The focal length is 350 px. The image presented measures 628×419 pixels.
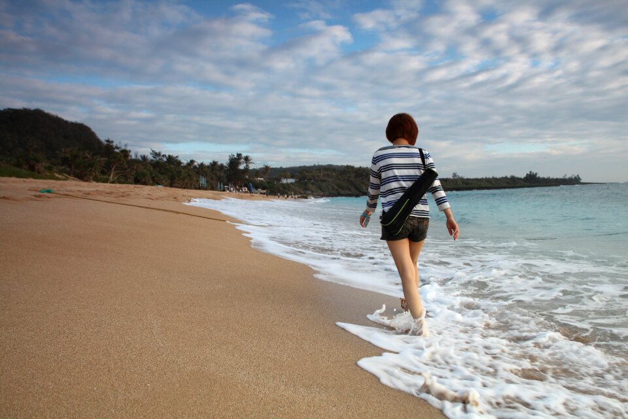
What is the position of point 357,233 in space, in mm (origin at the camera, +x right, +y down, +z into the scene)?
(1234, 677, 10055)

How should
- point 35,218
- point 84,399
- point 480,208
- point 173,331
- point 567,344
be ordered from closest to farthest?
point 84,399
point 173,331
point 567,344
point 35,218
point 480,208

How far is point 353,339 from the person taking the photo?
2590mm

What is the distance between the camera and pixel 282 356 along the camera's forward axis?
2.14 metres

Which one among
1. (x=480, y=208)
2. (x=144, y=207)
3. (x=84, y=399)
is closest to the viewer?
(x=84, y=399)

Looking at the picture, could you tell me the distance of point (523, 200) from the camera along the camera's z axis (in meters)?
33.2

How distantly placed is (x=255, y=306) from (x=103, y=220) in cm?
418

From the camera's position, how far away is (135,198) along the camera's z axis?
12.5 metres

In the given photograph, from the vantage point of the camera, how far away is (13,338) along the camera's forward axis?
6.19 ft

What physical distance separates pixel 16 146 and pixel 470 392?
95.0m

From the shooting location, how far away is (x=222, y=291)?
10.7 feet

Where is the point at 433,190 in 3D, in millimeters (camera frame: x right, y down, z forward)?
(980, -158, 2910)

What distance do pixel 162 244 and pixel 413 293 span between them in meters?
3.50

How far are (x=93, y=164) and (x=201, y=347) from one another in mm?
56232

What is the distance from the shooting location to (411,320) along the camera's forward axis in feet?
9.56

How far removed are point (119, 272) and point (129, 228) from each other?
2610mm

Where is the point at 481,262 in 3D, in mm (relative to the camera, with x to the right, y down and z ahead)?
(2785, 888, 5906)

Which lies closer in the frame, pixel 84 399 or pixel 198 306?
pixel 84 399

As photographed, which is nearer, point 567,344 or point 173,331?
point 173,331

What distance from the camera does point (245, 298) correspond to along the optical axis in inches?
123

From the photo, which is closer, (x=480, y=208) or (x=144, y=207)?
(x=144, y=207)

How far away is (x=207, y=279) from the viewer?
3541 millimetres

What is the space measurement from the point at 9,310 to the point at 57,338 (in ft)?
1.72
